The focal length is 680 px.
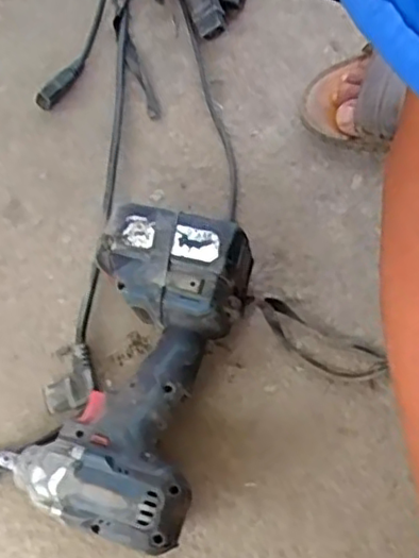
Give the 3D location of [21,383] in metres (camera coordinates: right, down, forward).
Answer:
(-0.151, 0.084, 0.544)

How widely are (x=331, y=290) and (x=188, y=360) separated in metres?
0.14

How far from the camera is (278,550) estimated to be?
1.614ft

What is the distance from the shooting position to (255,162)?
611 millimetres

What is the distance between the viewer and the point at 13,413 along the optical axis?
0.53 m

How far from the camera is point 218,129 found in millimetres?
616

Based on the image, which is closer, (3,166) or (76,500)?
(76,500)

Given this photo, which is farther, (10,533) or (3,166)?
(3,166)

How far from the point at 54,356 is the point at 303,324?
0.665 ft

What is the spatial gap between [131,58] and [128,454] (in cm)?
36.1

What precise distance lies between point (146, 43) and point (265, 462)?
1.283 feet

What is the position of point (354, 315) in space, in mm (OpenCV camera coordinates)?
(117, 29, 556)

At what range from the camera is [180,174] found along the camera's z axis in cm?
60.7

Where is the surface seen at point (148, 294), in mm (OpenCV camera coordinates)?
(-45, 12, 498)

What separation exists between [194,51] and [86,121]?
0.12 metres

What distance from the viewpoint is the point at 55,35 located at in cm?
64.1

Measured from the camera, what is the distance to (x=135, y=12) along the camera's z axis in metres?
0.64

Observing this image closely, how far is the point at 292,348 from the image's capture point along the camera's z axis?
542mm

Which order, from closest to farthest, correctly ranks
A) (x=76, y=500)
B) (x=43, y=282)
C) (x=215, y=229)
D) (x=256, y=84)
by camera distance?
(x=76, y=500) → (x=215, y=229) → (x=43, y=282) → (x=256, y=84)

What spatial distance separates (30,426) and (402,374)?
12.29 inches

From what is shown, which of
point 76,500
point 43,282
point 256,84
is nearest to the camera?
point 76,500

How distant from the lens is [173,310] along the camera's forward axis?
0.50m

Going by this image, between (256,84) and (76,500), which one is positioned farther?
(256,84)
